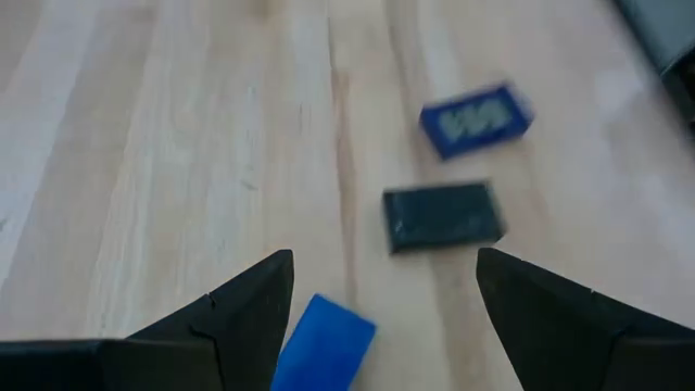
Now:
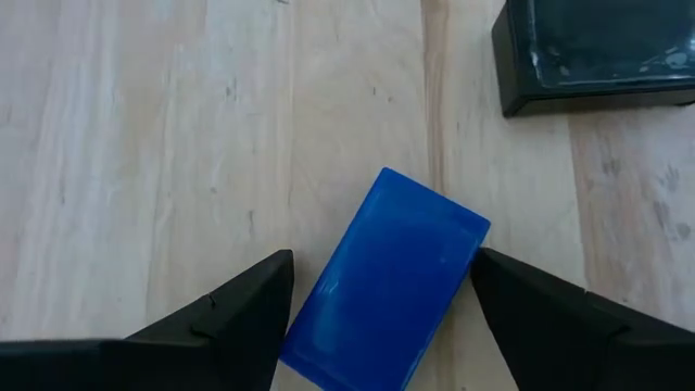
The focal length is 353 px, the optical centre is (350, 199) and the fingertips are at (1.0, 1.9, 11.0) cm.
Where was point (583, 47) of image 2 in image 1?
[425, 220]
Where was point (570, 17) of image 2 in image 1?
[414, 206]
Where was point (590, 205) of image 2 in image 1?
[446, 310]
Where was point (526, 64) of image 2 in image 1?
[392, 230]
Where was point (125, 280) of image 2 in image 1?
out of view
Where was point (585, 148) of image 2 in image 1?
[441, 272]
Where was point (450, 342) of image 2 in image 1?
out of view
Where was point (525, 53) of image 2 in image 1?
[395, 222]
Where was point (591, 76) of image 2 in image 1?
[429, 235]
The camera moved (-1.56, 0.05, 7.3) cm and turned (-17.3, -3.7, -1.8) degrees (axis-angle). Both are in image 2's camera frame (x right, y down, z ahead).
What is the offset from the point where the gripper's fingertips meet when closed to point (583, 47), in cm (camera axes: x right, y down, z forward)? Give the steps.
Same point in image 1: (425, 220)
Lens distortion: small
Without the rotation = (425, 220) rotated by (17.3, 3.7, 1.8) degrees = (453, 114)
Parallax in x = 453 − 583 = -130 px
Pixels from centre = 453 − 350 = 103 px
Depth = (focal length × move right − pixels from centre × move ahead) / parallax = (353 × (-1.56) − 103 × 7.3) / (-130) = (-550.68 − 751.9) / (-130) = -1302.58 / (-130) = 10.0 cm
Right of the camera = (x − centre x) × depth / focal length = (583 − 350) × 10.0 / 353 = 6.6 cm
Down from the camera = (y − centre y) × depth / focal length = (47 − 199) × 10.0 / 353 = -4.3 cm
From the fingertips = (right, down, depth) − fingertips = (6.6, -4.3, 10.0) − (1.0, 1.9, 11.0) = (5.6, -6.2, -1.0) cm
Is that point where the fingertips would close? no
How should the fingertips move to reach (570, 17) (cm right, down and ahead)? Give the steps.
Same point in image 1: (414, 206)
Lens distortion: small
Without the rotation = (414, 206) rotated by (17.3, 3.7, 1.8) degrees = (443, 99)
Parallax in x = 443 − 570 = -127 px
Pixels from centre = 443 − 350 = 93 px
Depth = (focal length × move right − pixels from centre × move ahead) / parallax = (353 × (-1.56) − 93 × 7.3) / (-127) = (-550.68 − 678.9) / (-127) = -1229.58 / (-127) = 9.7 cm
Right of the camera = (x − centre x) × depth / focal length = (570 − 350) × 9.7 / 353 = 6.0 cm
Down from the camera = (y − centre y) × depth / focal length = (17 − 199) × 9.7 / 353 = -5.0 cm
From the fingertips = (right, down, depth) − fingertips = (6.0, -5.0, 9.7) − (1.0, 1.9, 11.0) = (5.0, -6.9, -1.3) cm
Is that point where the fingertips would close? no
